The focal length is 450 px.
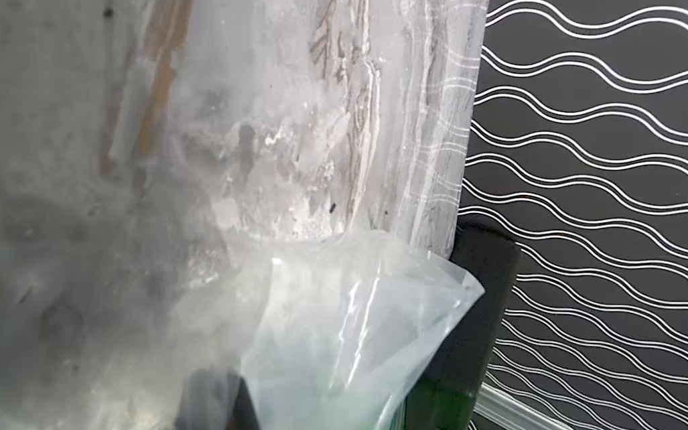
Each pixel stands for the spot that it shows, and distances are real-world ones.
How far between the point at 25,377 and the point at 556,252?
0.576 metres

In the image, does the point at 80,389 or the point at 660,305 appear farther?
the point at 660,305

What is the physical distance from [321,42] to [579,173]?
41.2cm

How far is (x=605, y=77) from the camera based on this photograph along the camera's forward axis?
0.410 metres

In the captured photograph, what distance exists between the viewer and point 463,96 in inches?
14.54

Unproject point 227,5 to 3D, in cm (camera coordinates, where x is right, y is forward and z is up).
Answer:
(-2.5, 9.1, 4.3)

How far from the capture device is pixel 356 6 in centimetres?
15.1

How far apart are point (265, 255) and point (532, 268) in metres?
0.524

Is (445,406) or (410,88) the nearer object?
(410,88)

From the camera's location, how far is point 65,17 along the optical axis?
0.058 m

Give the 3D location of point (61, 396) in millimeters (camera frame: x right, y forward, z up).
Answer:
(-56, 83, -34)

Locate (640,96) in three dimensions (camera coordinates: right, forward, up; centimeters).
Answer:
(21.9, 41.4, 9.1)

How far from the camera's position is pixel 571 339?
2.247 feet

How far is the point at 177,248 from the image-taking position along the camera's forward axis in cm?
10.3

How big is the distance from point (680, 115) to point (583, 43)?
0.087 meters

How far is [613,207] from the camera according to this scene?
1.656ft

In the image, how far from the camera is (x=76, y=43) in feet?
0.200

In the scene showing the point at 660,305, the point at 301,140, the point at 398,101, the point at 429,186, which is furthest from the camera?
the point at 660,305

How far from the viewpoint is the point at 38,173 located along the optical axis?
6.2 cm

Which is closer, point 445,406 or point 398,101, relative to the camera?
point 398,101

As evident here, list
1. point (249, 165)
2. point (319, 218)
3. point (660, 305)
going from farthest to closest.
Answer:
point (660, 305), point (319, 218), point (249, 165)

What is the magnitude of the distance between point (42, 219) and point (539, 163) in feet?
1.612
